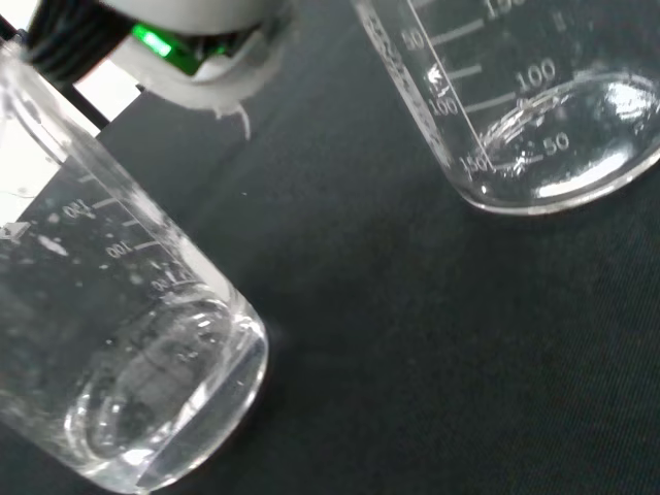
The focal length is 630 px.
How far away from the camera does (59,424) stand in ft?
0.497

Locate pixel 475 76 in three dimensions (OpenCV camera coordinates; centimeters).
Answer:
(3.3, -3.9, 14.5)

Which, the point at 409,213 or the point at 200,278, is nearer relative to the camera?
the point at 200,278

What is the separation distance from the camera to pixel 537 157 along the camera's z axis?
15.6cm

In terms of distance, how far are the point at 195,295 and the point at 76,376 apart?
0.034 metres

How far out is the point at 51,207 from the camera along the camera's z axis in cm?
13.7

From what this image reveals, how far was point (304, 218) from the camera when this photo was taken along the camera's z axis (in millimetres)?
228

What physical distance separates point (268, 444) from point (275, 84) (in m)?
0.244

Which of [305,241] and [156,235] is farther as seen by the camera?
[305,241]

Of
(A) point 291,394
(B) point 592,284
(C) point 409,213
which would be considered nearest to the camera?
(B) point 592,284

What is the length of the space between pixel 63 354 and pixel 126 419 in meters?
0.023

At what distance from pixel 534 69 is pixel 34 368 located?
0.131 m

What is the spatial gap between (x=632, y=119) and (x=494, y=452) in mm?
83

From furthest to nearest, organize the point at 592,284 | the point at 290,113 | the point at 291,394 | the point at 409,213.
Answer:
the point at 290,113 > the point at 409,213 > the point at 291,394 > the point at 592,284

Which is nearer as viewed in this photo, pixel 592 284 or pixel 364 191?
pixel 592 284

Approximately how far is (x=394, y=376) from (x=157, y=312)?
0.196 feet

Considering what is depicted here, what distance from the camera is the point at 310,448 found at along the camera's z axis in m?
0.148

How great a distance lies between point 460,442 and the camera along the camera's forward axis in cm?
12.8

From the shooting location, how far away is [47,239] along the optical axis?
0.137m

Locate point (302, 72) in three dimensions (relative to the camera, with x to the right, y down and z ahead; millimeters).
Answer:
(-16, -96, 343)

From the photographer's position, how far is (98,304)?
0.480 ft

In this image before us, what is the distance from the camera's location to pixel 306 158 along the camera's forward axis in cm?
26.4

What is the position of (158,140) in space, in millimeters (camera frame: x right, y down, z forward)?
(-111, -69, 402)
